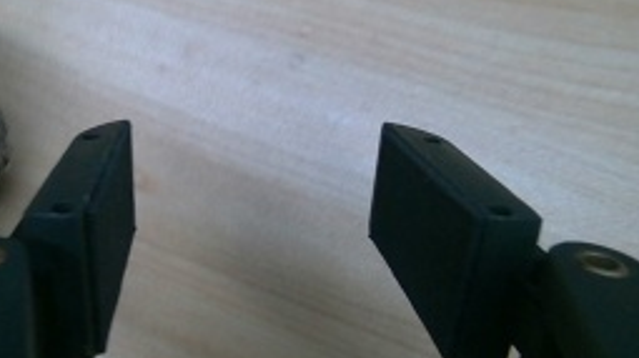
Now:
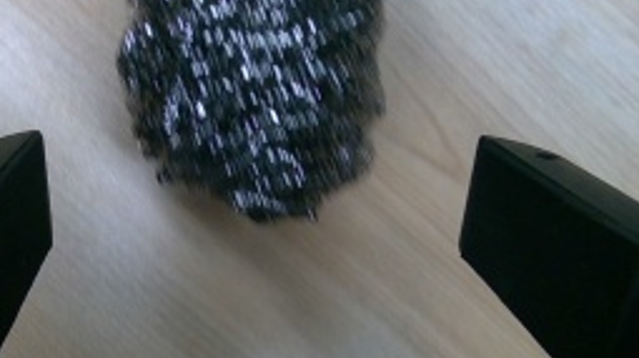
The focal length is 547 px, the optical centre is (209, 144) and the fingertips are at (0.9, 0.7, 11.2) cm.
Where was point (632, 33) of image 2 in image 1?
[242, 30]
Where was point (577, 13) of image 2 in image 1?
[192, 31]
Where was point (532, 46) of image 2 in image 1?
[168, 64]
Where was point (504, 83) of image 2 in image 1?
[160, 99]
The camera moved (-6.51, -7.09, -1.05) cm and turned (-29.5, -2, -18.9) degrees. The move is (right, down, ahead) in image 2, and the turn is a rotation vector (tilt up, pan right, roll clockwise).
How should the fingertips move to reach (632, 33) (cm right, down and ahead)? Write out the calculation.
Same point in image 1: (242, 30)
Lens distortion: small
With the camera's turn undone = (242, 30) rotated by (29.5, 2, 18.9) degrees = (375, -302)
Parallax in y = -302 - 33 = -335 px
Pixels from centre = -302 - 144 = -446 px
Depth = (focal length * move down - pixels from centre * move ahead) / parallax = (547 * (-7.09) - (-446) * (-1.05)) / (-335) = (-3878.23 - 468.3) / (-335) = -4346.53 / (-335) = 13.0 cm
Right of the camera ≈ 10.2 cm
Down from the camera ≈ -2.7 cm
From the fingertips = (right, down, depth) - fingertips = (10.2, -2.7, 13.0) - (0.9, 0.7, 11.2) = (9.3, -3.4, 1.8) cm
Between the fingers? no
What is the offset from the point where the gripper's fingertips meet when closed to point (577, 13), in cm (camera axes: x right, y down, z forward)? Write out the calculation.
Same point in image 1: (192, 31)
Lens distortion: small
With the camera's turn undone = (192, 31) rotated by (29.5, 2, 18.9) degrees = (314, -324)
Parallax in y = -324 - 13 = -337 px
Pixels from centre = -324 - 144 = -468 px
Depth = (focal length * move down - pixels from centre * move ahead) / parallax = (547 * (-7.09) - (-468) * (-1.05)) / (-337) = (-3878.23 - 491.4) / (-337) = -4369.63 / (-337) = 13.0 cm
Right of the camera = (x - centre x) * depth / focal length = (577 - 209) * 13.0 / 547 = 8.7 cm
Down from the camera = (y - centre y) * depth / focal length = (13 - 144) * 13.0 / 547 = -3.1 cm
From the fingertips = (right, down, depth) - fingertips = (8.7, -3.1, 13.0) - (0.9, 0.7, 11.2) = (7.8, -3.8, 1.8) cm
Between the fingers? no
